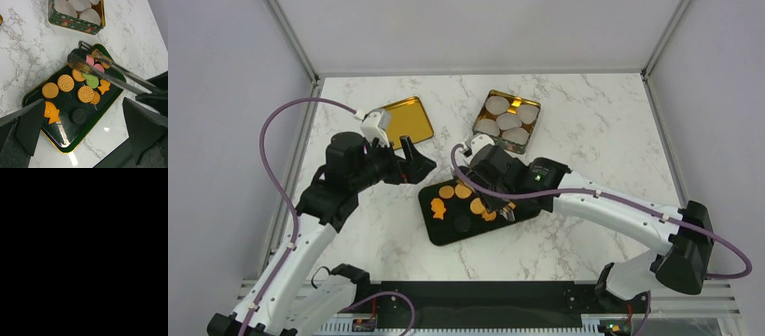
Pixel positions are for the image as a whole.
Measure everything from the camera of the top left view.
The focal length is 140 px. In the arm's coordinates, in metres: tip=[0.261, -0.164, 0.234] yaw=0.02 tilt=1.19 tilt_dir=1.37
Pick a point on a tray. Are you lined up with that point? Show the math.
Tray: pixel (58, 144)
Spot straight below the gripper: (41, 112)
Offset right in the picture ≈ 0.047 m
Offset up in the picture ≈ -0.081 m
Picture right, in the arm's axes = (cos(yaw), sin(yaw)) = (cos(0.02), sin(0.02)) = (1.000, 0.020)
Picture up, in the arm's axes = (-sin(yaw), cos(yaw)) = (-0.020, 1.000)
Move = offset right × picture right + offset up × picture up = 0.047 × (1.000, 0.020) + (-0.081) × (-0.020, 1.000) = (0.049, -0.080) m
Goal = tip + move = (0.261, -0.164) + (0.049, -0.080) = (0.310, -0.244) m
Distance to move = √(0.049² + (-0.080)²) = 0.094 m
Lined up (within 0.02 m)? 0.094 ≥ 0.02, so no
